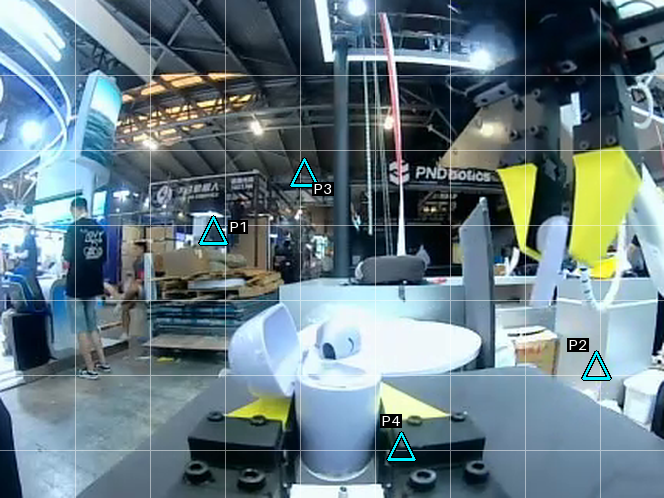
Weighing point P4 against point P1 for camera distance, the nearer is point P4.
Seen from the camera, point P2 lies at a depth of one hundred forty-nine centimetres.
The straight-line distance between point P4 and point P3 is five hundred ninety-one centimetres.
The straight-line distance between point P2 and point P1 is five hundred eighteen centimetres.
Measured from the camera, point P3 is five hundred seventy-eight centimetres away.
